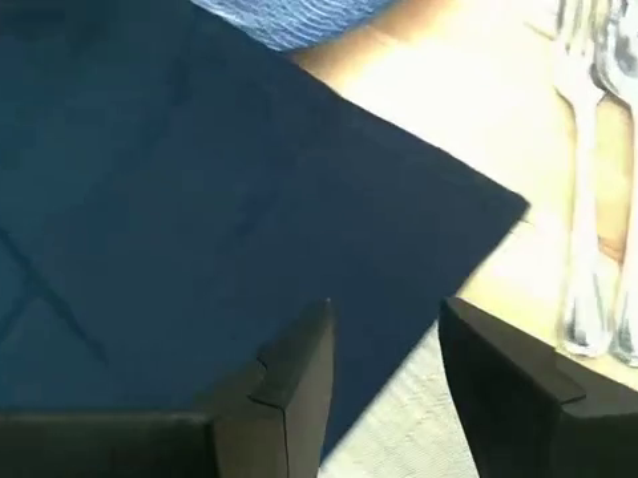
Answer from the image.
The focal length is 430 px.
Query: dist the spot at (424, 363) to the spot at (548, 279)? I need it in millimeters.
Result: 71 mm
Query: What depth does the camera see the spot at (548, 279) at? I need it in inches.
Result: 7.8 in
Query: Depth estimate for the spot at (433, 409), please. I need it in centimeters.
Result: 20.5 cm
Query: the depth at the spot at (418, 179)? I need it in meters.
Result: 0.226 m
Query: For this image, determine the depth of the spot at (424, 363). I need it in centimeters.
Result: 21.1 cm
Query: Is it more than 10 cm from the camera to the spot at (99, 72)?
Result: yes
